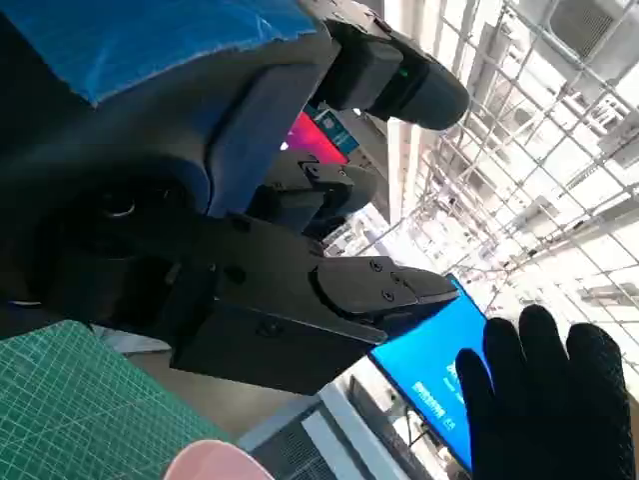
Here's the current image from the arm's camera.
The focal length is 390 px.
Estimate the distance between the camera and the spot at pixel (103, 436).
Answer:
34.1 cm
Compute the norm of the vector from the spot at pixel (427, 385) to the spot at pixel (334, 408).
Answer:
29.9 cm
So how far away from us is the spot at pixel (334, 408) in this picture?
Answer:
98.5 cm
